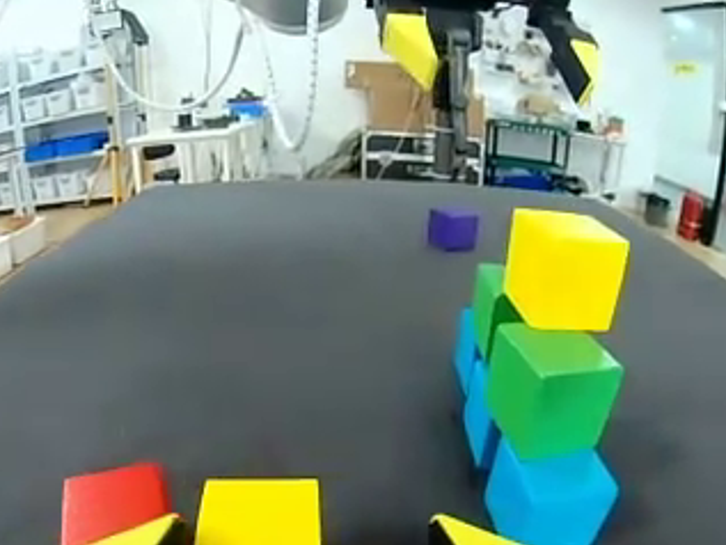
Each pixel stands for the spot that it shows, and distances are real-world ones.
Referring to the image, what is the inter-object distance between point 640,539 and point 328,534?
105 mm

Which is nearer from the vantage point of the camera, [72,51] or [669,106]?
[72,51]

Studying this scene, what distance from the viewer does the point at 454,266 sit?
0.356 metres

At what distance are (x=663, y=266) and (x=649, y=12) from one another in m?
5.024

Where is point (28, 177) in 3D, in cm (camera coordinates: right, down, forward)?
(-313.6, -105.1, 379.3)

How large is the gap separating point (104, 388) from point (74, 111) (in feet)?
14.964

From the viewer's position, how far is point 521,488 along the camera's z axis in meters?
0.120

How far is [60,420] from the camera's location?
17.2 cm

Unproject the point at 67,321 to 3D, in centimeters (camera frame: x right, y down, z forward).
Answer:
(-18.1, 2.5, 25.8)

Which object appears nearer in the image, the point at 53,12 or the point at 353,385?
the point at 353,385

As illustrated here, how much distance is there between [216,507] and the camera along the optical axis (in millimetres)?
104

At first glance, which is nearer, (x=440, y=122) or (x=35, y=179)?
(x=440, y=122)

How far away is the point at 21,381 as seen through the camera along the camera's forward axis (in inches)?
7.75

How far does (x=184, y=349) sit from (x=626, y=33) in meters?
5.115

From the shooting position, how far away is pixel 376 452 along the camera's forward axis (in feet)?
0.550

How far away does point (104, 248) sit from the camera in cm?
39.1

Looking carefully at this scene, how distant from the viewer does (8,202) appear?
3.821 m

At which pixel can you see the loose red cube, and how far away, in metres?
[115, 500], 0.100 metres
